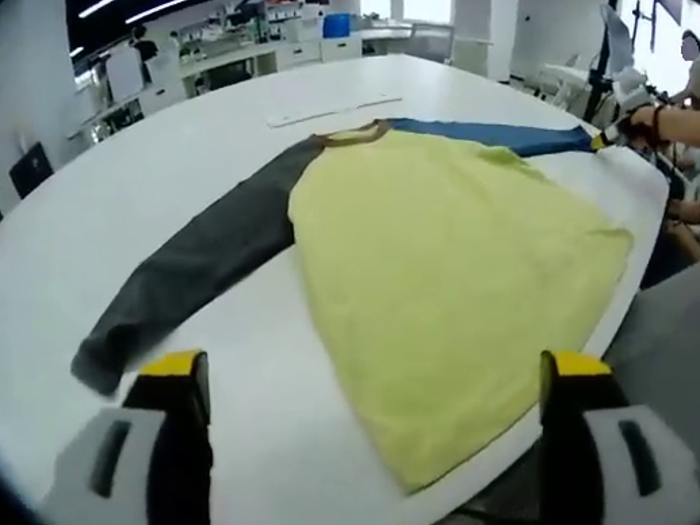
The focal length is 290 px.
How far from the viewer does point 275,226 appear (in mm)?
294

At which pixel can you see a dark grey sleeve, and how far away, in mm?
[197, 269], 261 mm

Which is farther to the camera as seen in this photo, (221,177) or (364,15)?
(364,15)

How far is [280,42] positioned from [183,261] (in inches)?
109.40

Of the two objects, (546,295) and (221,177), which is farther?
(221,177)

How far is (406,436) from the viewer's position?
0.16 m

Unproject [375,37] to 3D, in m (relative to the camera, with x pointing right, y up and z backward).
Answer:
(0.212, 2.199, -2.160)

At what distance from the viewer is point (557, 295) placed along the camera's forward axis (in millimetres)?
210

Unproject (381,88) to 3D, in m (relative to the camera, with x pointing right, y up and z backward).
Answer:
(0.074, 0.443, -0.632)

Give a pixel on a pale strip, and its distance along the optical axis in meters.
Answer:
[332, 111], 0.522 meters

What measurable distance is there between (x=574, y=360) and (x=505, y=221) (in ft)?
0.76

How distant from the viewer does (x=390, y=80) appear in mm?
690

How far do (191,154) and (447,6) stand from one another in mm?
5952

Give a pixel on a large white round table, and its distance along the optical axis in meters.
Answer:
[129, 188], 0.406 meters

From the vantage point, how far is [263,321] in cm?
22.5

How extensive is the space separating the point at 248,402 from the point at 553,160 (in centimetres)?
52.7

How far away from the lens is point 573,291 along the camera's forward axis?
209 millimetres

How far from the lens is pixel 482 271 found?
0.781 ft

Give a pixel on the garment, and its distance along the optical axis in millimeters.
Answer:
(454, 256), 253 millimeters

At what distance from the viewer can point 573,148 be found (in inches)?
15.51

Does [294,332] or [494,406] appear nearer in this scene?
[494,406]
